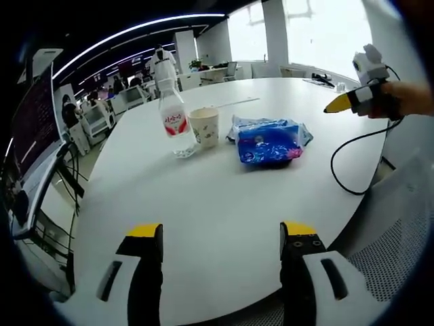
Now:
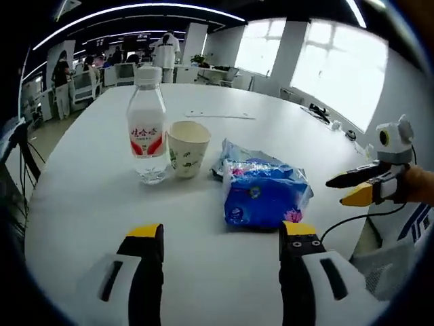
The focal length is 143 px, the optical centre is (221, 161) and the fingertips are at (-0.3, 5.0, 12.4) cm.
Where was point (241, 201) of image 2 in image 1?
[250, 147]
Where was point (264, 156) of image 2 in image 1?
[267, 121]
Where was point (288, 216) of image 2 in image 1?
[290, 153]
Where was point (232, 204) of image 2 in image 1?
[244, 151]
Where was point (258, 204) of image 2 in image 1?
[263, 147]
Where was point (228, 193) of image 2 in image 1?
[238, 144]
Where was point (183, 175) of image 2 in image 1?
[207, 145]
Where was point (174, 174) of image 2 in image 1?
[200, 146]
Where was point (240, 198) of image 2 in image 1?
[249, 145]
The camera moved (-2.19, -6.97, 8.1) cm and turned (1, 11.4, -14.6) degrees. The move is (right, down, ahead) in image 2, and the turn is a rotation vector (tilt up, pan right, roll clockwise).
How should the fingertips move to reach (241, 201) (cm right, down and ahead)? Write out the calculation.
Same point in image 1: (250, 147)
Lens distortion: small
With the camera's turn undone = (250, 147) rotated by (-1, -11.4, 14.6) degrees = (224, 154)
Parallax in y = 154 - 201 = -47 px
Pixels from centre = 154 - 161 = -7 px
Depth = (focal length · move down - pixels from centre · move ahead) / parallax = (143 · (-6.97) - (-7) · 8.1) / (-47) = (-996.71 - (-56.7)) / (-47) = -940.01 / (-47) = 20.0 cm
Right of the camera = (x - centre x) · depth / focal length = (241 - 221) · 20.0 / 143 = 2.8 cm
Down from the camera = (y - centre y) · depth / focal length = (201 - 161) · 20.0 / 143 = 5.6 cm
Offset = (right, down, depth) - fingertips = (2.8, 5.6, 20.0) - (-0.3, 5.0, 12.4) = (3.1, 0.6, 7.6) cm
Between the fingers? no
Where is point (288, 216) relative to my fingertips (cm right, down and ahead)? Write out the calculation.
Same point in image 1: (290, 153)
Lens distortion: too large to triangulate
Depth ≈ 19.1 cm
Right of the camera ≈ 10.3 cm
Down from the camera ≈ 8.5 cm
Offset = (right, down, depth) - fingertips = (10.3, 8.5, 19.1) - (-0.3, 5.0, 12.4) = (10.6, 3.5, 6.7) cm
Between the fingers? no
